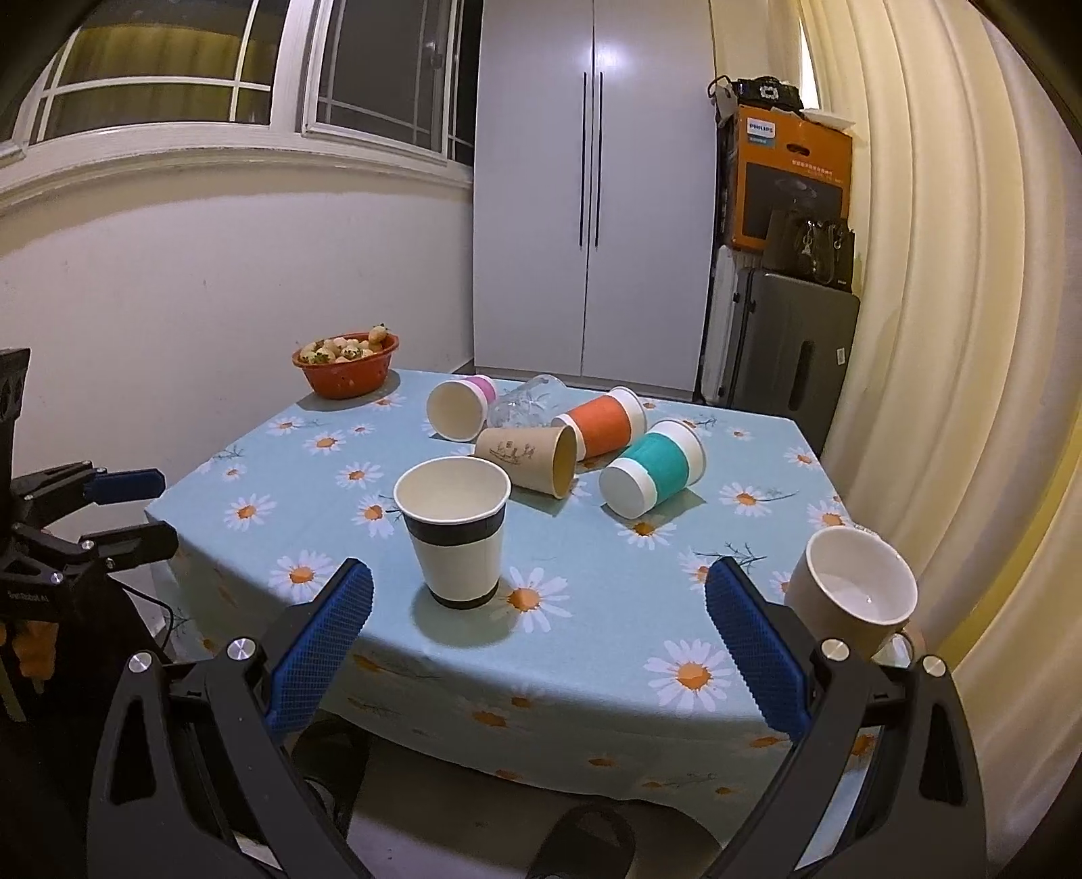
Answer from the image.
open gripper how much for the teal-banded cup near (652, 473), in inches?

2.4

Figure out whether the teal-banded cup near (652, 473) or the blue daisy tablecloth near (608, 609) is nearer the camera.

blue daisy tablecloth

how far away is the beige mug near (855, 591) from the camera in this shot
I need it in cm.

23.4

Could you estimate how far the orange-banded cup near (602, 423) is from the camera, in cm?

44.2

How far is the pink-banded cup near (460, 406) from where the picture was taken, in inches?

19.1

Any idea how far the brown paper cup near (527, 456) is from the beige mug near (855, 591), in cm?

30.8

